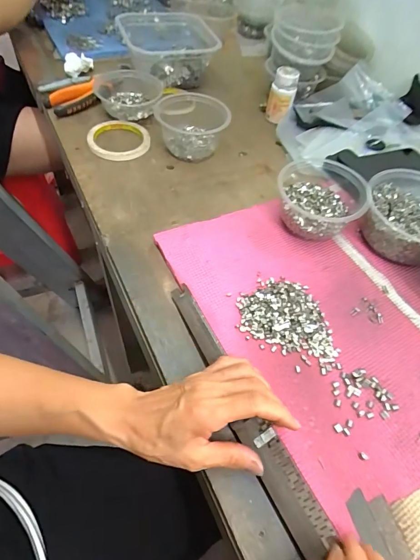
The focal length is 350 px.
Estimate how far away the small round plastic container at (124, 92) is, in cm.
61.6
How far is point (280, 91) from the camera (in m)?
0.599
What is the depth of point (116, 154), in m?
0.556
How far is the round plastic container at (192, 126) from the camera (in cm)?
56.3
